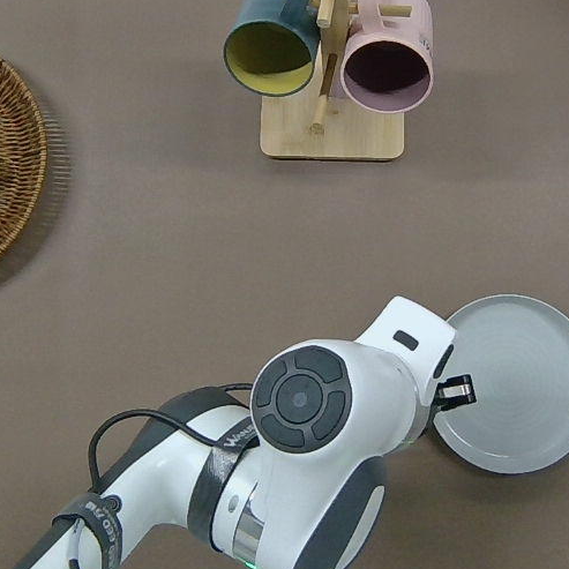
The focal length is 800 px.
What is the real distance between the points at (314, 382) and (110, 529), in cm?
16.1
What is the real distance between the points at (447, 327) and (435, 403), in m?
0.091
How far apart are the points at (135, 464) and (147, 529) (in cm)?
4.8
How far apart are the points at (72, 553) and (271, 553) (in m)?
0.127
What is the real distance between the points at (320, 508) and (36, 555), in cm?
17.6
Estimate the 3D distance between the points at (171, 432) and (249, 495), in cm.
7.7
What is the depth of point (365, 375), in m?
0.534
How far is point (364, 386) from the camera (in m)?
0.528
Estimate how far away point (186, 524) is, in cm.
57.7
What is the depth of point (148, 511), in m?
0.556
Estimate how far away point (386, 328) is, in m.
0.661
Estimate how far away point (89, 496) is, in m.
0.527
